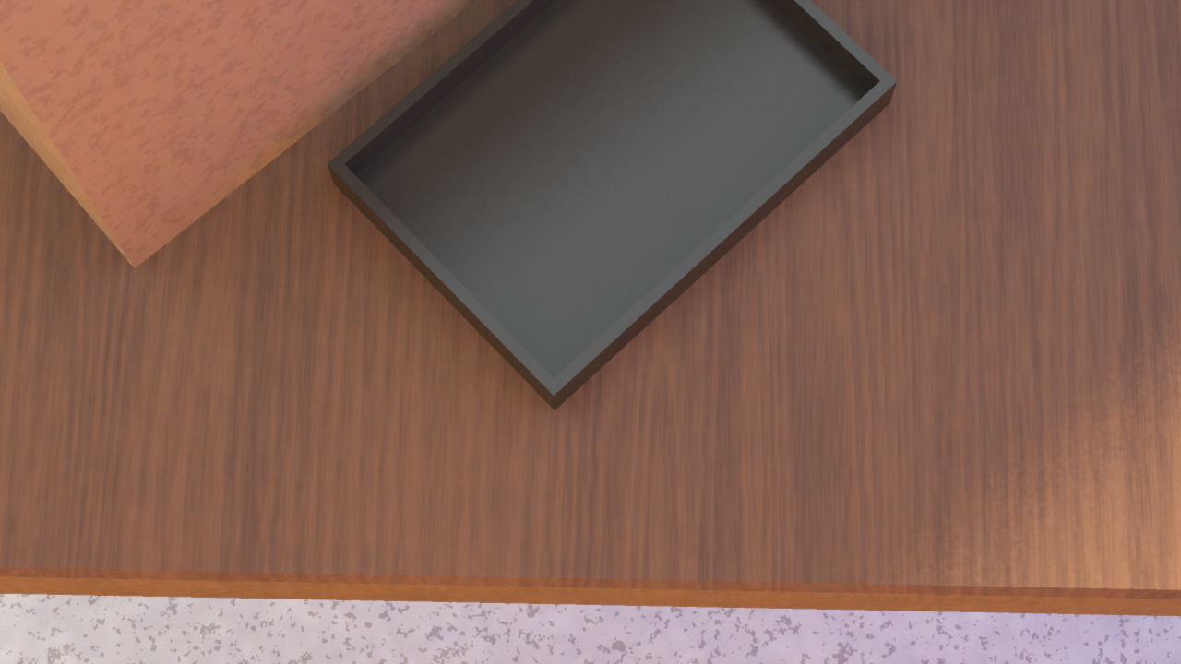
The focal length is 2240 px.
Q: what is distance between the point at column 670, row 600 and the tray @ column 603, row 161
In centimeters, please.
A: Straight-line distance, the point at column 670, row 600 to the tray @ column 603, row 161: 11.5 centimeters.
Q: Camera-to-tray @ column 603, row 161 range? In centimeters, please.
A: From where the picture was taken, the tray @ column 603, row 161 is about 58.4 centimeters away.
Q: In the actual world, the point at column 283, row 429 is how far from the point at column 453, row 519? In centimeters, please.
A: Going straight from the point at column 283, row 429 to the point at column 453, row 519 covers 4.9 centimeters.
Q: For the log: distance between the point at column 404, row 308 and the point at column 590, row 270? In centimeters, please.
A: Straight-line distance, the point at column 404, row 308 to the point at column 590, row 270: 4.9 centimeters.
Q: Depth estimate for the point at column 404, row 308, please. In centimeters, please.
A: From the viewpoint of this photo, the point at column 404, row 308 is 57.6 centimeters away.
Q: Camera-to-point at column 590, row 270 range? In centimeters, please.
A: Looking through the camera, the point at column 590, row 270 is about 57.6 centimeters away.
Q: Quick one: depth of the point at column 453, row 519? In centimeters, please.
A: Relative to the camera, the point at column 453, row 519 sits at a depth of 56.1 centimeters.
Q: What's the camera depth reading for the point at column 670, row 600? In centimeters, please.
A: In this image, the depth of the point at column 670, row 600 is roughly 57.4 centimeters.
